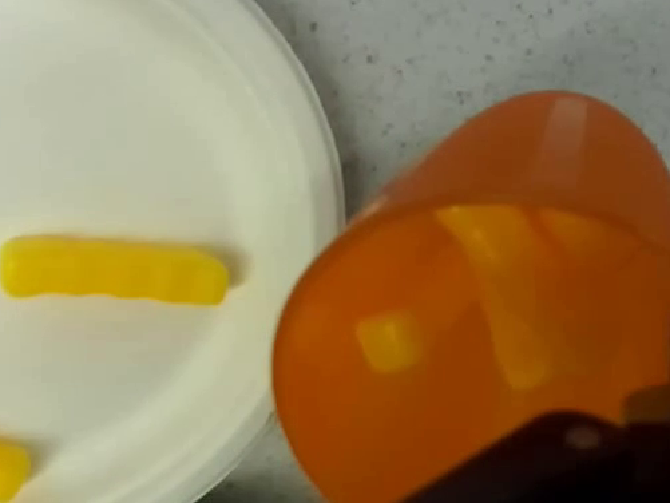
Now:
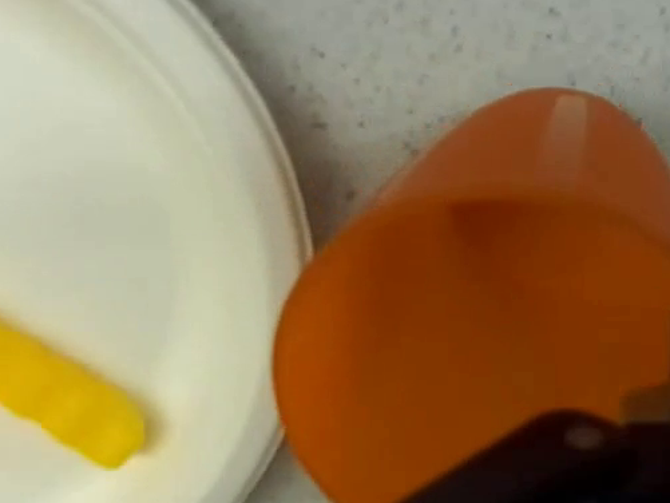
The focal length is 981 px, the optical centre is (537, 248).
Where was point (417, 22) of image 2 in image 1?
out of view
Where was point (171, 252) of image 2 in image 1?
[198, 120]
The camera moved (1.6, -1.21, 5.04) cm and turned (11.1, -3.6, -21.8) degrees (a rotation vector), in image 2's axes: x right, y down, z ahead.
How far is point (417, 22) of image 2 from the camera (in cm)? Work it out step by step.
In image 1: out of view, so can't triangulate
Depth: about 21.3 cm
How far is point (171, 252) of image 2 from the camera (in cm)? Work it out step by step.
In image 1: (198, 120)
Lens distortion: small
With the camera's turn undone = (198, 120) rotated by (-11.1, 3.6, 21.8) degrees = (303, 206)
Parallax in x = 303 - 171 = 132 px
Pixels from centre = 303 - 537 = -234 px
Depth = (focal length * move right - pixels from centre * move ahead) / parallax = (981 * 1.6 - (-234) * 5.04) / 132 = (1569.6 - (-1179.36)) / 132 = 2748.96 / 132 = 20.8 cm
